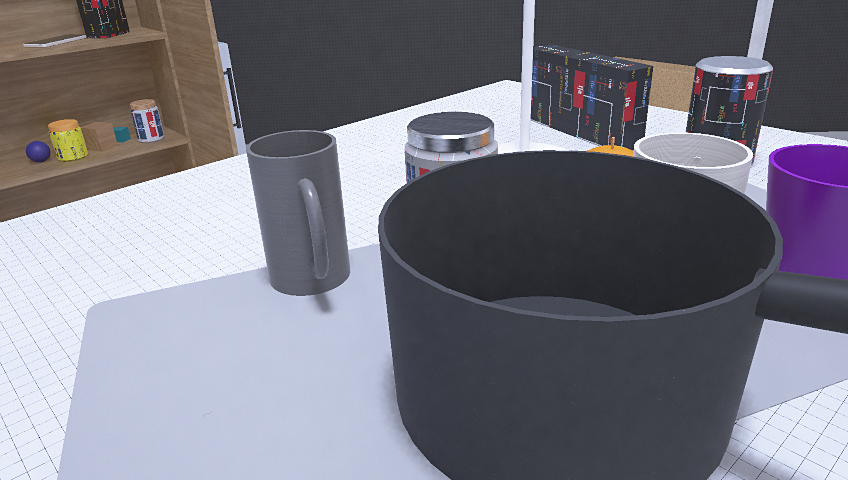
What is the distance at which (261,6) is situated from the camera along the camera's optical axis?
10.977ft

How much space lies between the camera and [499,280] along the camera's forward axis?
45.2 centimetres

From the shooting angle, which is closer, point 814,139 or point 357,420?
point 357,420

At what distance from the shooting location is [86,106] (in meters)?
1.76

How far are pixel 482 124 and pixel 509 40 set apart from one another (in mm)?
3010

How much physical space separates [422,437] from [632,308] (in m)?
0.19

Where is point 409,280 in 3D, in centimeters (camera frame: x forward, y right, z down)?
(28.2, -0.7, 1.8)

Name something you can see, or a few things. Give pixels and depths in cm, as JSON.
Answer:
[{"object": "mug", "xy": [290, 212], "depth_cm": 45.2}, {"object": "box", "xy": [590, 95], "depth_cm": 75.9}]

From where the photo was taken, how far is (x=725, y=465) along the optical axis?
321mm

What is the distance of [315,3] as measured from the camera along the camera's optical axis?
3323 millimetres

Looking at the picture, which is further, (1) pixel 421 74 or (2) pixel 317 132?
(1) pixel 421 74

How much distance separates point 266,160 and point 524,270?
0.20 m

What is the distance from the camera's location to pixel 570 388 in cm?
25.7

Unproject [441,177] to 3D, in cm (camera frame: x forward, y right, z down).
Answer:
(39.6, 1.1, -4.0)

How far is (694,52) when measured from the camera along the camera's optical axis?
10.914 ft

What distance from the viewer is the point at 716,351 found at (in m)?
0.26

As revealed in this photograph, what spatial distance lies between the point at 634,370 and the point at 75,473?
0.957 ft

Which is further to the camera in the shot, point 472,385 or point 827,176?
point 827,176
